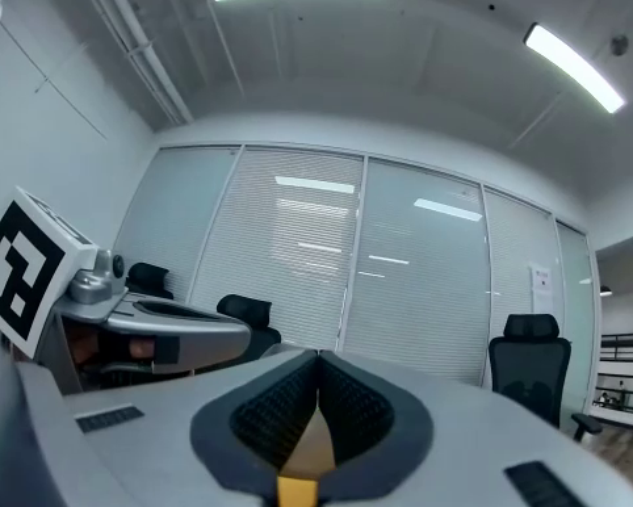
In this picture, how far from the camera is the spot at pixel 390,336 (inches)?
47 in
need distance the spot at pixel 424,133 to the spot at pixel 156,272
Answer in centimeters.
265 cm
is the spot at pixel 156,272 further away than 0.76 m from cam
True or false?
true
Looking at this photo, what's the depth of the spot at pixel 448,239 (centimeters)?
134 cm
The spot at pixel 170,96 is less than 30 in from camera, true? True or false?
false
